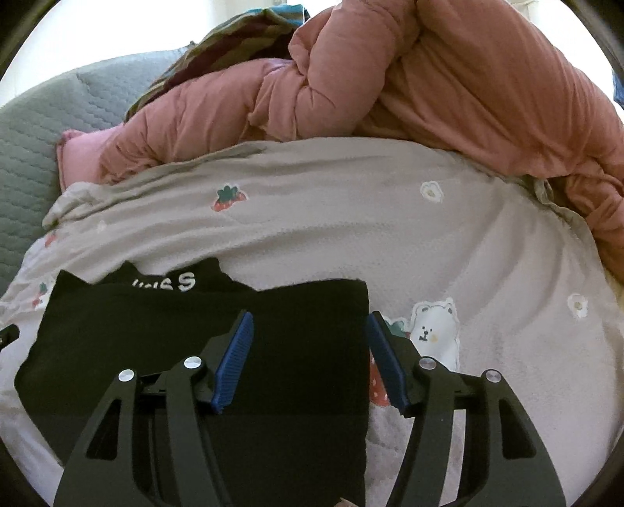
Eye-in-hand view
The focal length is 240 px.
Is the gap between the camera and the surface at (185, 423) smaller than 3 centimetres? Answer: No.
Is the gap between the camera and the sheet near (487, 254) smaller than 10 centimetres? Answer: No.
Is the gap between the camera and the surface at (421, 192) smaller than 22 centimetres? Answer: No.
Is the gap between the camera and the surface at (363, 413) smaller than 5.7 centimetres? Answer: No.
